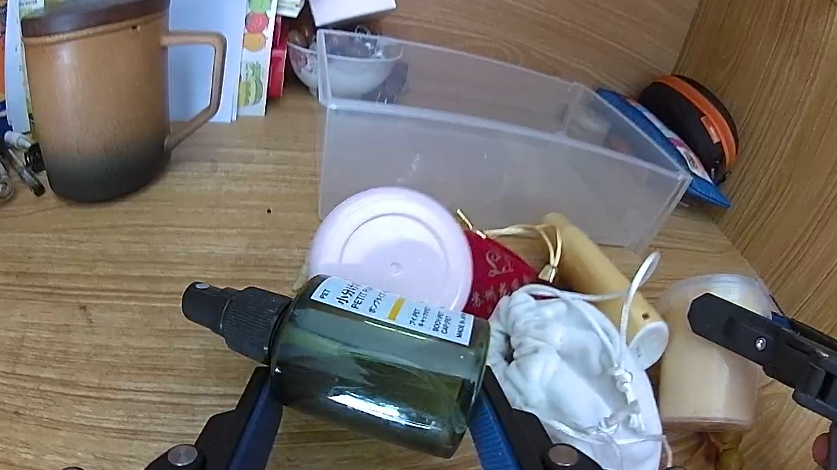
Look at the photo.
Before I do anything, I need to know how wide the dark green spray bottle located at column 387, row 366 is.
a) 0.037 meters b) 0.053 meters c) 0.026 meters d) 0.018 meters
a

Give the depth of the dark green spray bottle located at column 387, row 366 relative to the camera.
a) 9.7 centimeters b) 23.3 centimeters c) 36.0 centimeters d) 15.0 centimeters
a

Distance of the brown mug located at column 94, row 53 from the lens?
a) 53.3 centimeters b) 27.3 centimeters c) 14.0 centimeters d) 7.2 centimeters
c

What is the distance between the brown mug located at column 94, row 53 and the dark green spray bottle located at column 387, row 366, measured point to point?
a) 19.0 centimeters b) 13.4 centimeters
a

